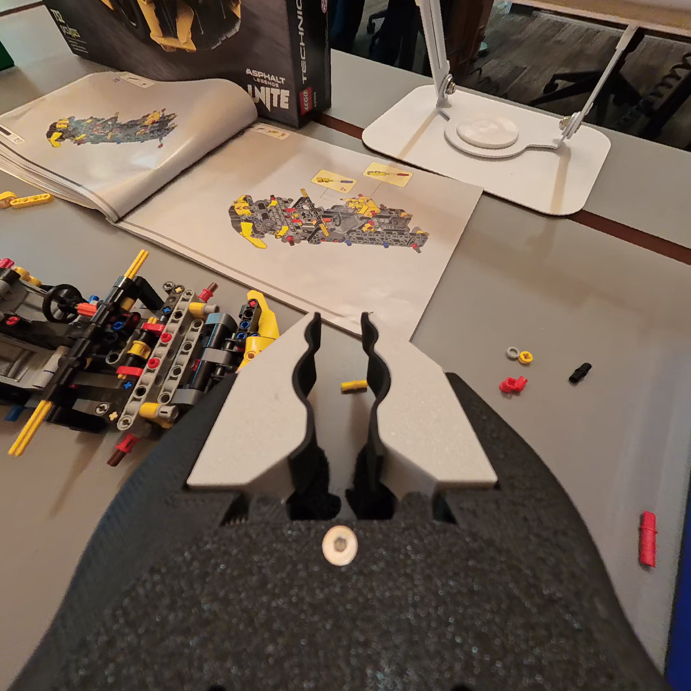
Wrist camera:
the spot at pixel (x=398, y=9) further from lens than the spot at pixel (x=96, y=463)
Return a boolean. -> True
What's the z-distance of the spot at pixel (x=511, y=8) from the camera? A rough figure will do. -> Approximately 2.4m.
The spot at pixel (x=159, y=8): less than 0.18m from camera? Return a boolean. -> False
Depth estimate for the spot at pixel (x=502, y=61), please. A rough figure will do. -> Approximately 1.9m.
closer to camera: the spot at pixel (x=548, y=50) or the spot at pixel (x=58, y=246)? -> The spot at pixel (x=58, y=246).
In the actual world, the spot at pixel (x=96, y=463) is how far from the spot at pixel (x=58, y=246)? A rough figure will do. -> Approximately 0.2m.
Between the spot at pixel (x=502, y=61) and the spot at pixel (x=511, y=8), how far is it? A rough figure will do. -> Approximately 1.1m.
